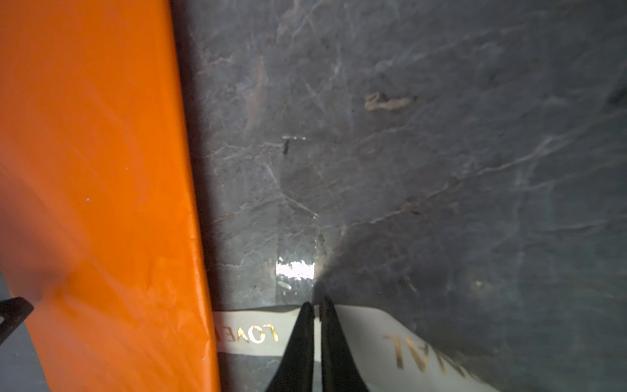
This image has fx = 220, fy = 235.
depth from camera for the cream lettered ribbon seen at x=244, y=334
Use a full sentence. The camera sees the cream lettered ribbon seen at x=244, y=334 at a depth of 4.6 in.
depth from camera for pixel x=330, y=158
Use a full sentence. The camera sees pixel x=330, y=158 at a depth of 3.1 in.
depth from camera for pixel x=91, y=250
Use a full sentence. The camera sees pixel x=91, y=250 at a depth of 5.5 in.
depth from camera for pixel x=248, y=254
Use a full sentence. The camera sees pixel x=248, y=254 at a depth of 4.1 in.
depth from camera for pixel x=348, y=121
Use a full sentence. The camera sees pixel x=348, y=121 at a depth of 2.9 in.
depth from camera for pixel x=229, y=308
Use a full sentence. The camera sees pixel x=229, y=308 at a depth of 4.6 in.
